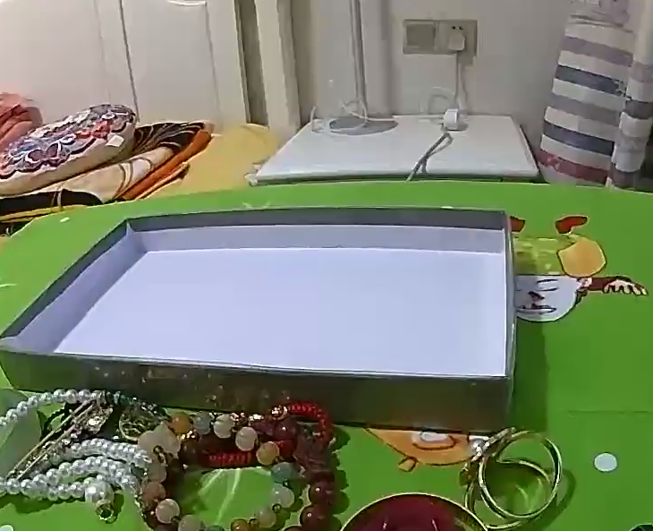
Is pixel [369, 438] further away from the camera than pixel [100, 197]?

no

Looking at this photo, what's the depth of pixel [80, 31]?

135.2 cm

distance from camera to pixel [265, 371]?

23.8 cm

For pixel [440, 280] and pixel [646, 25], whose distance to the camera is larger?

pixel [646, 25]

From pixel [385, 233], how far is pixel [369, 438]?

17.6 cm

